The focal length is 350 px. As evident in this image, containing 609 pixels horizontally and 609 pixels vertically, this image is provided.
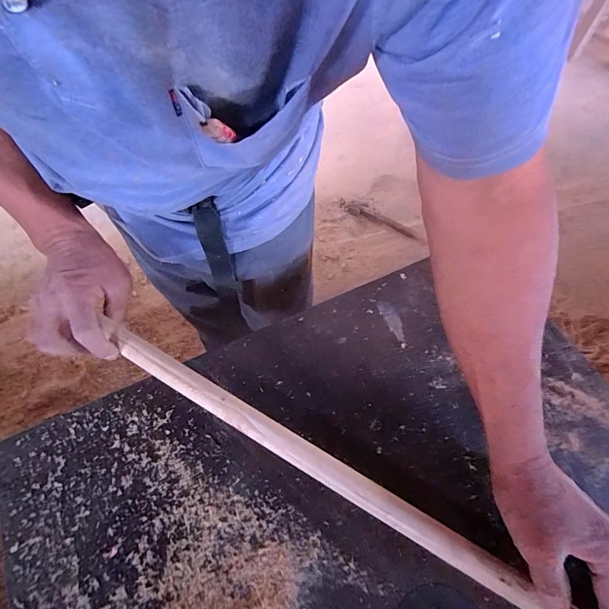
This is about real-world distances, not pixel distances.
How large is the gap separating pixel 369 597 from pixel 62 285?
0.403 metres

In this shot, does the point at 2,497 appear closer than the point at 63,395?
Yes

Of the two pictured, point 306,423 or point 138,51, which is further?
point 306,423

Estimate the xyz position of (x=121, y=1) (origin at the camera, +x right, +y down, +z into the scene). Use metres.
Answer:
(-0.082, -0.136, 0.164)

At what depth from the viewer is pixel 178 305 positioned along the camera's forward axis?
0.818 meters

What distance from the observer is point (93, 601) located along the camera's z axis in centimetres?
28.6

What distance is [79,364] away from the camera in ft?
3.865

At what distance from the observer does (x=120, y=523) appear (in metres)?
0.316

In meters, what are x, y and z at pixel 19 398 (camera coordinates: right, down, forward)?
(-0.921, 0.308, 1.121)

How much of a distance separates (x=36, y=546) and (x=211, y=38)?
421 mm

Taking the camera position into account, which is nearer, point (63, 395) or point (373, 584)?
point (373, 584)

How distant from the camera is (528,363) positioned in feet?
0.885

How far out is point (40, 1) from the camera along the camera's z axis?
0.538ft

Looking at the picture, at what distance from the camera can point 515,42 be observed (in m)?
0.168

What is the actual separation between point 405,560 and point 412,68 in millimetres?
380

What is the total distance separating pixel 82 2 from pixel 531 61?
0.705 ft

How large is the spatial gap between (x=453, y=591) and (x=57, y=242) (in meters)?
0.506

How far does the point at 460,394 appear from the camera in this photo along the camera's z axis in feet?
1.252

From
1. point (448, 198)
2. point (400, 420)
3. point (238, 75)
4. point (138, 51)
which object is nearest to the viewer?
point (138, 51)

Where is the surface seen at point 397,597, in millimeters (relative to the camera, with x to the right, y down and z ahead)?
(82, 259, 291)

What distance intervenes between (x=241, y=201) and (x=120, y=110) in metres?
0.204

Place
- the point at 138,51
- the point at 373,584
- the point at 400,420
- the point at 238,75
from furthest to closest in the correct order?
1. the point at 400,420
2. the point at 373,584
3. the point at 238,75
4. the point at 138,51

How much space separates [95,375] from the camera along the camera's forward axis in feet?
3.831
